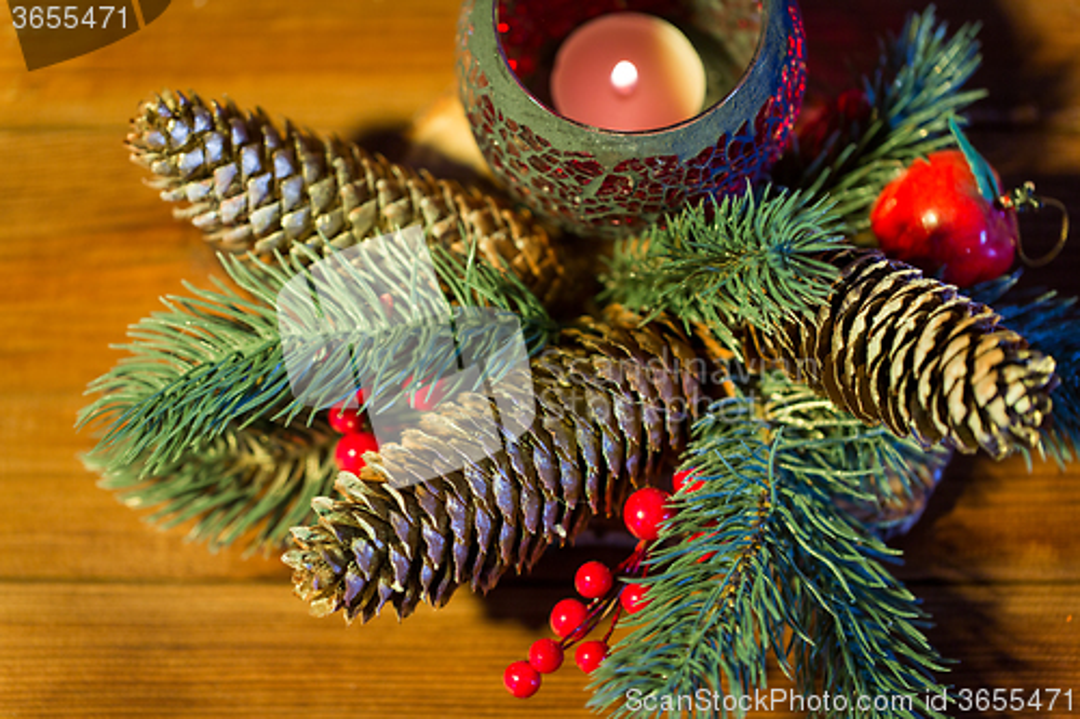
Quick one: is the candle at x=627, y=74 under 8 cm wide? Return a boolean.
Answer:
true
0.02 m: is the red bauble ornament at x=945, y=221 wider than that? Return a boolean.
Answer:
true
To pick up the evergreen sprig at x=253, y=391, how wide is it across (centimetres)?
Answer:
about 5.7 cm
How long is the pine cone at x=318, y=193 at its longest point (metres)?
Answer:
about 0.108 m
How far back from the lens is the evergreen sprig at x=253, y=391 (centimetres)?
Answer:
about 20.7 cm
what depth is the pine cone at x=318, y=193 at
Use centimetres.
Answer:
about 21.8 cm
